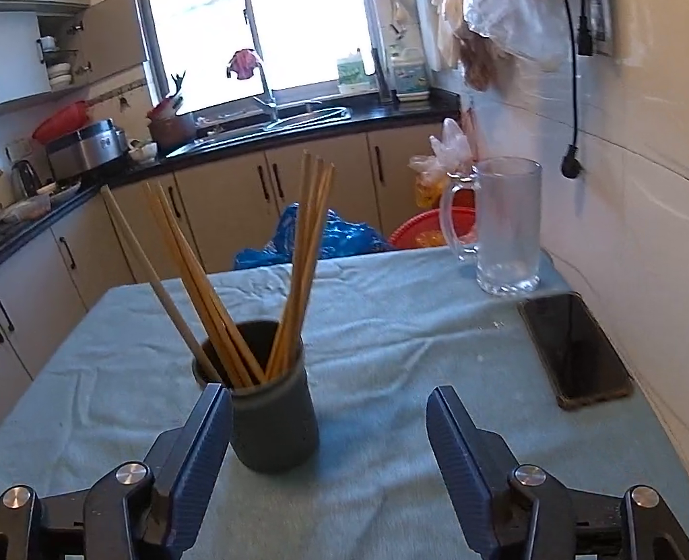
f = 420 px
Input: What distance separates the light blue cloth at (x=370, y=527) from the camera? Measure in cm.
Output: It's about 25.2 cm away.
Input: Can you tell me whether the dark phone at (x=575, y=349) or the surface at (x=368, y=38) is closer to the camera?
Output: The dark phone at (x=575, y=349) is closer.
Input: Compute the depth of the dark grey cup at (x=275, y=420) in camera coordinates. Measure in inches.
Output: Depth: 10.8 in.
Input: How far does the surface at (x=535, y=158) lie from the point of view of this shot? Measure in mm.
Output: 786 mm or so.
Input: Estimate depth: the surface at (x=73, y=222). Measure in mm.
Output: Somewhere near 1290 mm.
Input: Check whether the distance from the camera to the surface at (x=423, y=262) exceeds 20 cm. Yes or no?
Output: Yes
